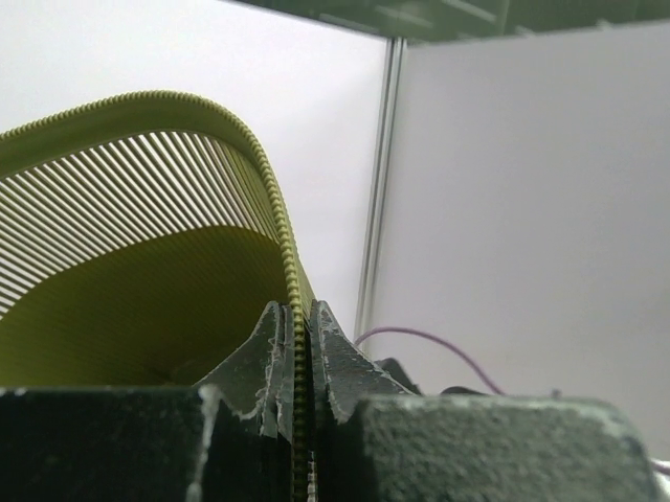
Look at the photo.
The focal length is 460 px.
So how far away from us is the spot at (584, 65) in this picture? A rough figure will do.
around 77 cm
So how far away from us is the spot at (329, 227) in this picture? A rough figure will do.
around 106 cm
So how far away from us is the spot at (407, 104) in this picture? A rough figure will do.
around 103 cm
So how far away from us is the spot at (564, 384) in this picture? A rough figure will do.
around 84 cm
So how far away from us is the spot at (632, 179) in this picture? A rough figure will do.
around 74 cm
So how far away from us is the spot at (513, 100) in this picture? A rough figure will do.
around 86 cm
